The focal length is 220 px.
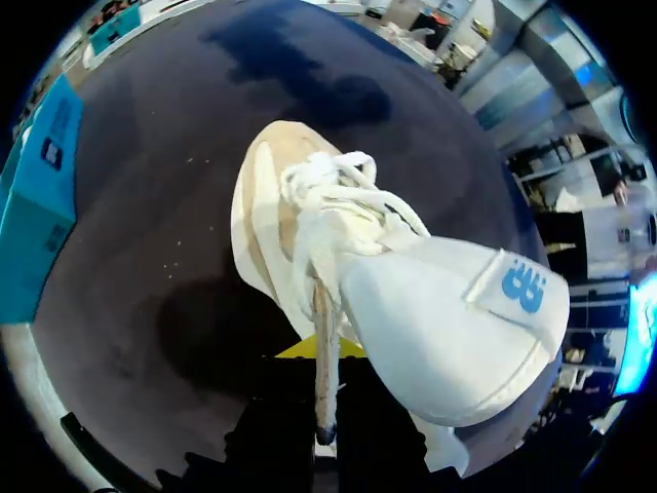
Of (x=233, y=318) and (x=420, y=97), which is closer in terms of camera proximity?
(x=233, y=318)

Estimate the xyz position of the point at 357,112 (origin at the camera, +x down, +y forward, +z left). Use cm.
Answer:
(-17.4, 23.0, -3.9)

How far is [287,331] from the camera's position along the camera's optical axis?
18.0cm

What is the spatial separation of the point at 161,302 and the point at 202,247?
7.0cm

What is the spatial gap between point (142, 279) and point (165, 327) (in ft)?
0.17

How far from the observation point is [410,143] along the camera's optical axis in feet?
0.78

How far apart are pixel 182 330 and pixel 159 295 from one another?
0.04m

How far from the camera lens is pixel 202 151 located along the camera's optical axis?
186 mm

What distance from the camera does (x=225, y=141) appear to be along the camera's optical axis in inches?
7.59

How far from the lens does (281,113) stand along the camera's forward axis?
0.21m

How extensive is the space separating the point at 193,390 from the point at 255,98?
332 mm

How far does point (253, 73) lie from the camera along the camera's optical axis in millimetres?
213

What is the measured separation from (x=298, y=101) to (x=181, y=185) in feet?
0.55

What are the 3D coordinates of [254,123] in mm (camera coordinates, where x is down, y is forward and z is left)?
(-142, 202, 81)

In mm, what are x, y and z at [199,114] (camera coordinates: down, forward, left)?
(-166, 191, 154)

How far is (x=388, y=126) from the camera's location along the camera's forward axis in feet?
0.77

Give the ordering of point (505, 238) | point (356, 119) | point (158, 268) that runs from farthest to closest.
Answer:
point (505, 238), point (356, 119), point (158, 268)

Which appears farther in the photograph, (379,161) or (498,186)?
(498,186)

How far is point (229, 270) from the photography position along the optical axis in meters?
0.18

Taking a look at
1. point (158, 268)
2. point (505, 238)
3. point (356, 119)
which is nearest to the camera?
point (158, 268)

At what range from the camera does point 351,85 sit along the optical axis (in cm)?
23.8

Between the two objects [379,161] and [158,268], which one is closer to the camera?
[158,268]

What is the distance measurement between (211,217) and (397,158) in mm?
211
